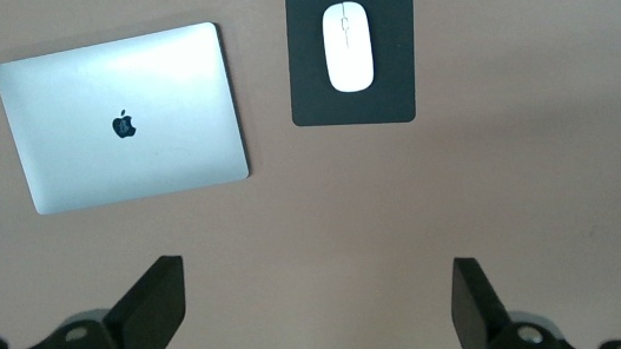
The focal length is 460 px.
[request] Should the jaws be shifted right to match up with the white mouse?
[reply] Yep
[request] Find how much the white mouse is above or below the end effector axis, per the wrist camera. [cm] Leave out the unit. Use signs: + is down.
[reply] -8.8
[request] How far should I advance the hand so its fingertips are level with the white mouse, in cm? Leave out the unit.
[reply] 41.8
